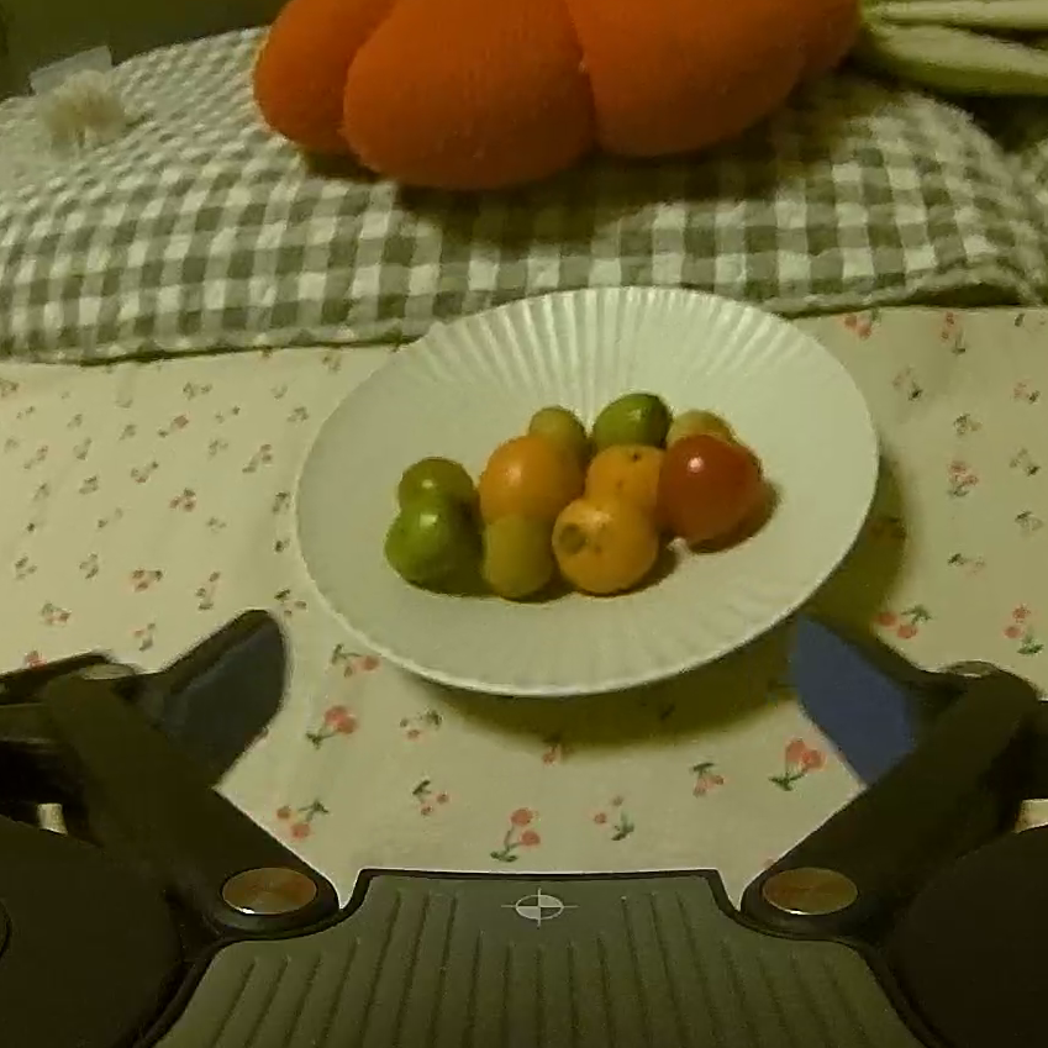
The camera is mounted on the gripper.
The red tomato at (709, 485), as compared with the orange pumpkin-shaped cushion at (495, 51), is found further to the right in the image.
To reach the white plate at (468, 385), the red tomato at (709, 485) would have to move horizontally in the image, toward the left.
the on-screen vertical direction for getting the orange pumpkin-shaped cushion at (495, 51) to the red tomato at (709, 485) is down
